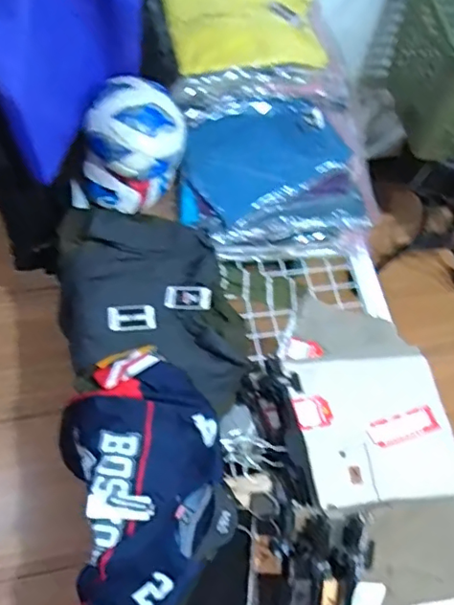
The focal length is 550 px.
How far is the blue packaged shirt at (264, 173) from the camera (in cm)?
122.6
